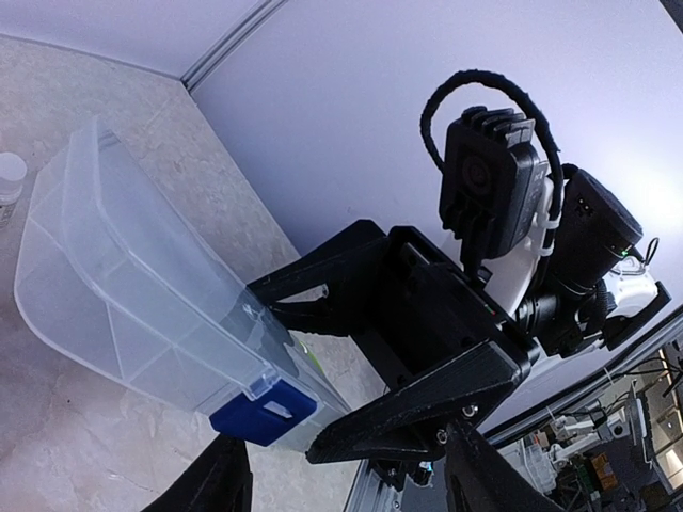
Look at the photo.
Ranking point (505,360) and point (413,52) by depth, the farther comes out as point (413,52).
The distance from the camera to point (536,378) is 68.1 cm.
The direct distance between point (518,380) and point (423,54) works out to 64.9 cm.
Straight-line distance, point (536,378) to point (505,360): 68.2 cm.
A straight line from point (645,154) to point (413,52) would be 48.9 cm long.
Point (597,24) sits 51.3 cm from the camera.
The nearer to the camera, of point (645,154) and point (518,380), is point (518,380).
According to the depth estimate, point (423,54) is 61.7 cm from the camera.
